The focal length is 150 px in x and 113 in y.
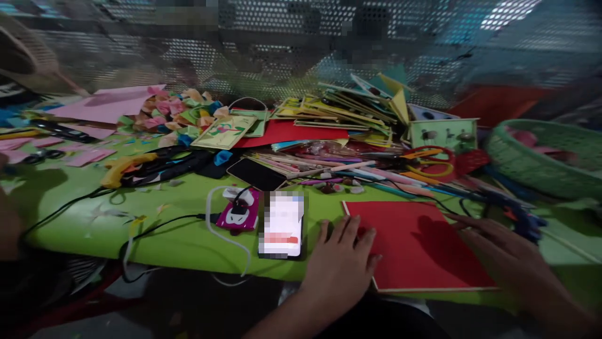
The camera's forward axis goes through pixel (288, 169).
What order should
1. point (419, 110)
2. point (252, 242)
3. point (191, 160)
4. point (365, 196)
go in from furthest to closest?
point (419, 110)
point (191, 160)
point (365, 196)
point (252, 242)

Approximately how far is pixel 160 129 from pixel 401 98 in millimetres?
667

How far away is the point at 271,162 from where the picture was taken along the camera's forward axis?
40.1 centimetres

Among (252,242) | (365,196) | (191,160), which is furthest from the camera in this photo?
(191,160)

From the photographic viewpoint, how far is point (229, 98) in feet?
1.860

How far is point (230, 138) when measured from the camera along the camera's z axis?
0.430 metres

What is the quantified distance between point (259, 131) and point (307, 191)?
277 millimetres

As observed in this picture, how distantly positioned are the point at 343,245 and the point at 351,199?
0.131 m

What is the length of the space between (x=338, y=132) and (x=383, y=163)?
0.587 feet

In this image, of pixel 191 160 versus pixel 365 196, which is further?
pixel 191 160

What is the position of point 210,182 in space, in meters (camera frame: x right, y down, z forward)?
(-0.186, 0.041, 0.354)

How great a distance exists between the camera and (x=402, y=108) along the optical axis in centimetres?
36.9

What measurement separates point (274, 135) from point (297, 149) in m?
0.079

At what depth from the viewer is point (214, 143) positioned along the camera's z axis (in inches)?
16.76

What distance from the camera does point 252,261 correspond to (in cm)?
24.1

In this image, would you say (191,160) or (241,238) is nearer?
(241,238)

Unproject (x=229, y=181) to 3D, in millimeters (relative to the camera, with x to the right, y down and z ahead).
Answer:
(-142, 37, 358)

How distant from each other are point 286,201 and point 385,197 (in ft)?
0.755

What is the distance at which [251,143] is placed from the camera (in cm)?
41.3

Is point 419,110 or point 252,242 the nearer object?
point 252,242

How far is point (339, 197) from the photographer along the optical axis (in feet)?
1.114

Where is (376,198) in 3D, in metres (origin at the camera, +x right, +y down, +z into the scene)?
(0.200, 0.087, 0.341)

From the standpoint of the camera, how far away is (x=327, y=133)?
367 mm
